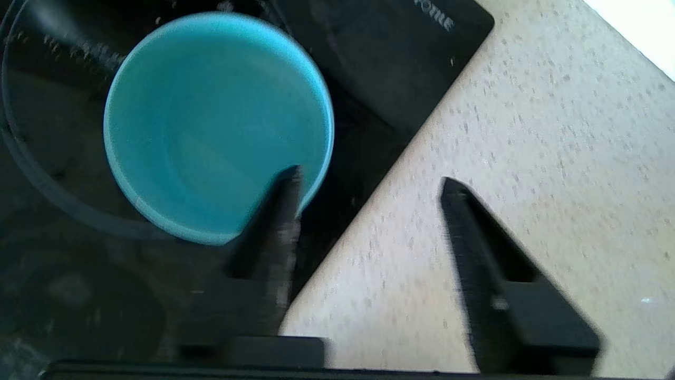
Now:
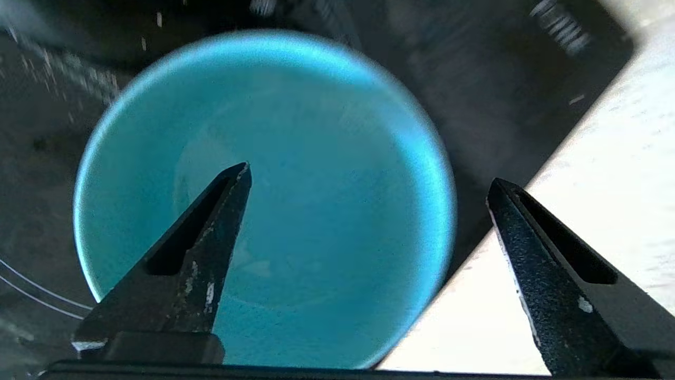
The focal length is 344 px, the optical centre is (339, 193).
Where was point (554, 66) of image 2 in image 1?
[434, 38]
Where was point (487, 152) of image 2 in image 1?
[389, 102]
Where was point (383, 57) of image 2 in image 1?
[308, 37]
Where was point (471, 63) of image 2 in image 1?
[372, 39]
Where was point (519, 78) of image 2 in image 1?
[408, 48]
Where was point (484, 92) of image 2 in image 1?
[383, 58]
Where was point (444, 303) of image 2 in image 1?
[368, 216]
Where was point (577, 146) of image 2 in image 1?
[460, 96]
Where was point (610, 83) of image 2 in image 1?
[479, 49]
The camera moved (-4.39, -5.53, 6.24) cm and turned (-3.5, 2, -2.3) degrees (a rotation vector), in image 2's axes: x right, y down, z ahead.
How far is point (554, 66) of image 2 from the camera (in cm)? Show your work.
In image 1: (434, 38)
Lens distortion: small
With the camera's turn undone = (434, 38) rotated by (3.5, -2, 2.3) degrees = (430, 17)
Disparity in x = 430 - 554 = -124 px
Pixels from centre = 430 - 339 = 91 px
Depth = (focal length * move right - pixels from centre * move ahead) / disparity = (344 * (-4.39) - 91 * 6.24) / (-124) = (-1510.16 - 567.84) / (-124) = -2078 / (-124) = 16.8 cm
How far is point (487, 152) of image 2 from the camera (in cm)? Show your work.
In image 1: (389, 102)
Lens distortion: small
With the camera's turn undone = (389, 102) rotated by (3.5, -2, 2.3) degrees = (382, 81)
Disparity in x = 382 - 487 = -105 px
Pixels from centre = 382 - 339 = 43 px
Depth = (focal length * move right - pixels from centre * move ahead) / disparity = (344 * (-4.39) - 43 * 6.24) / (-105) = (-1510.16 - 268.32) / (-105) = -1778.48 / (-105) = 16.9 cm
